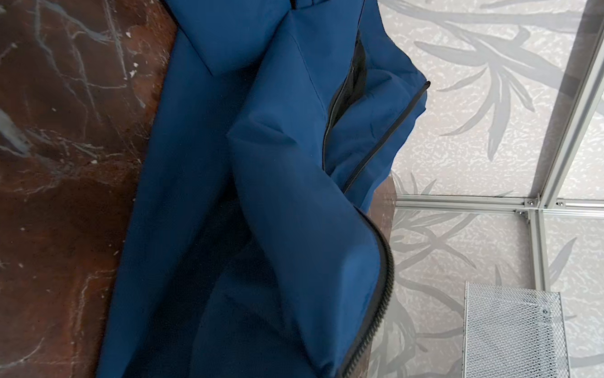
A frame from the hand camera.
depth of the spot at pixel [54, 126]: 162mm
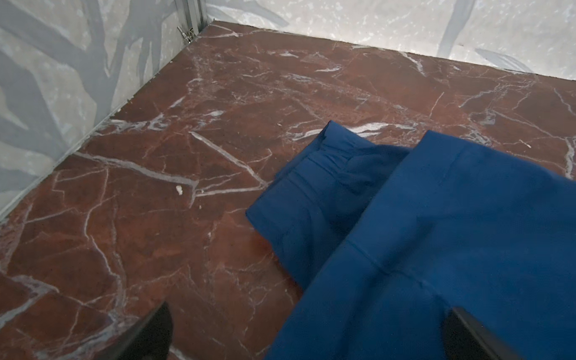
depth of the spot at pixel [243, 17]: 442mm
